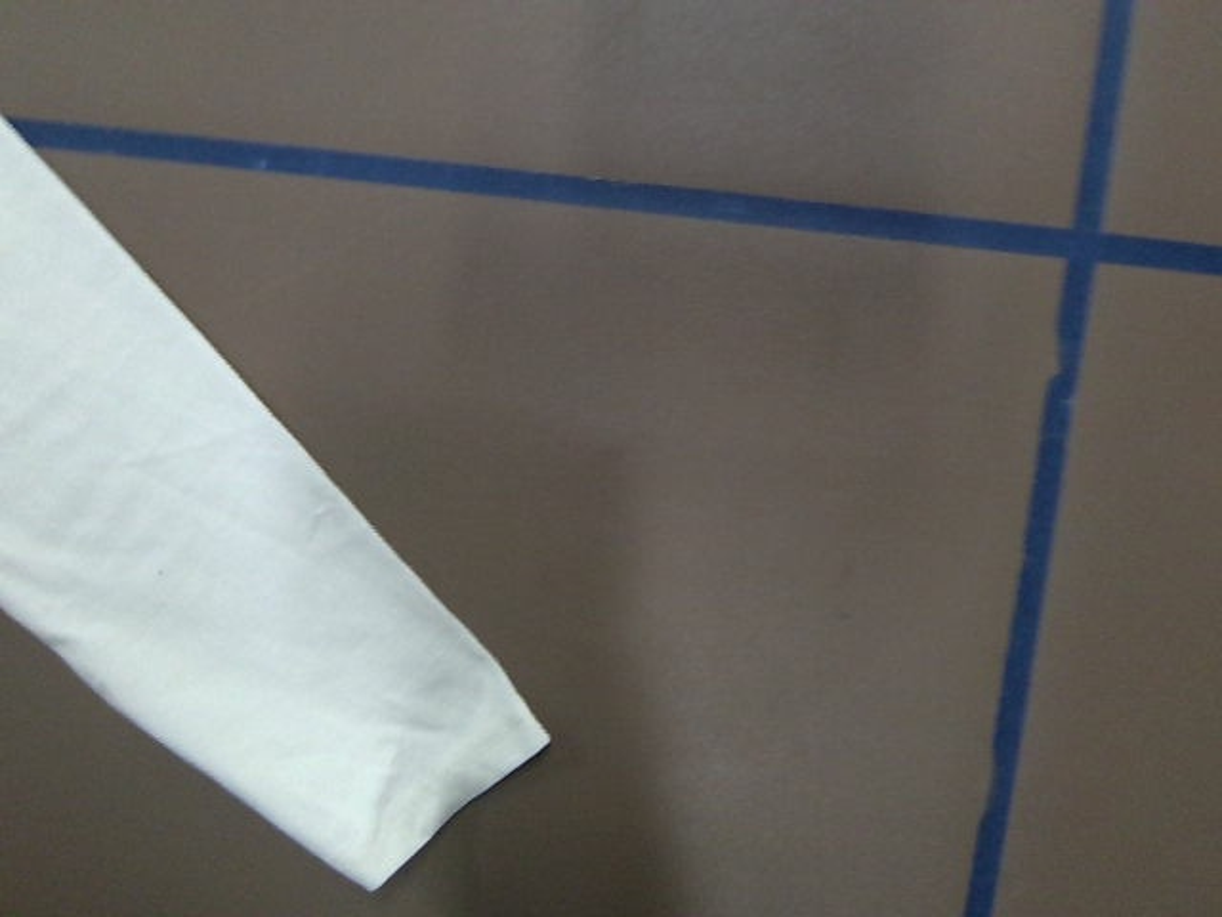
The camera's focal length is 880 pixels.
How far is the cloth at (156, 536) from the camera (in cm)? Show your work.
Physical size ≈ 12.4 cm
Endpoints: (43, 639), (280, 425)
Size in pixels = √((280 - 43)² + (639 - 425)²) = 319 px
Depth = focal length · physical size / size in pixels = 880 · 12.4 / 319 = 34.2 cm
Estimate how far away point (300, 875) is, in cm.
33.0
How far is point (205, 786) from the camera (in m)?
0.330
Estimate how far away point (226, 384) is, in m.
0.322
